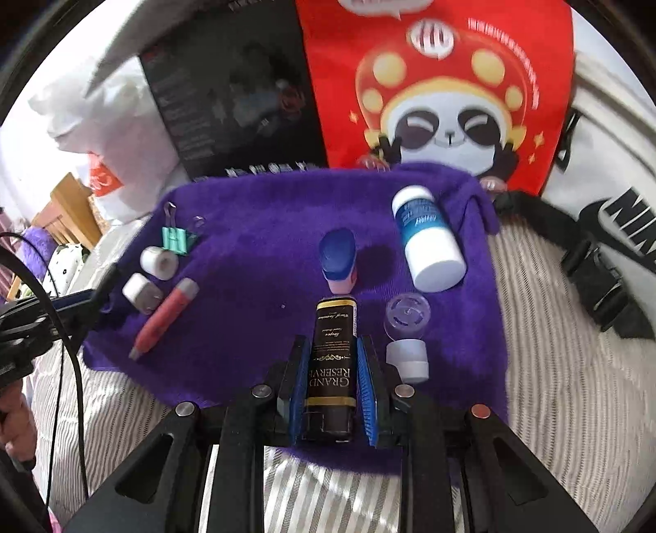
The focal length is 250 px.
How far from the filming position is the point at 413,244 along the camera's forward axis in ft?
0.502

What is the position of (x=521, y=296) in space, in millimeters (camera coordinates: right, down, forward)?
(143, 14, 152)

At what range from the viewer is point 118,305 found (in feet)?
0.580

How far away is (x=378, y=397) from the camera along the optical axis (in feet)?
0.246

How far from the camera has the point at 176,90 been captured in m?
0.186

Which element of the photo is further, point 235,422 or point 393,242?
point 393,242

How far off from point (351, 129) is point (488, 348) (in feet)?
0.652

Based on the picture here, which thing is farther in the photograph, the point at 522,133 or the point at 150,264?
the point at 150,264

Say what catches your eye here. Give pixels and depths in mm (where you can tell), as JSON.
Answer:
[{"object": "blue-capped pink bottle", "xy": [338, 260], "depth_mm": 149}, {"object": "towel", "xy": [254, 254], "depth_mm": 207}, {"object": "clear cap", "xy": [408, 313]}, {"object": "pink tube", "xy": [164, 318], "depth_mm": 169}]

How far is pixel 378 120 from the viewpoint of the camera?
0.180 metres

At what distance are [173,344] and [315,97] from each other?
0.247 meters

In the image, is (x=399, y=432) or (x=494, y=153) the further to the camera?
(x=494, y=153)

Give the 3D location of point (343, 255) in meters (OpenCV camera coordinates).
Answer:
(0.006, -0.013, 0.150)

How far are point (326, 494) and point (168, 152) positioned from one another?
1.335 ft

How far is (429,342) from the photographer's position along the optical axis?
5.62 inches

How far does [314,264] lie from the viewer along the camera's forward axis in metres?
0.191

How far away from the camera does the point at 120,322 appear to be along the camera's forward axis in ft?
0.602

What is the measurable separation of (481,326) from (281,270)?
0.146 metres
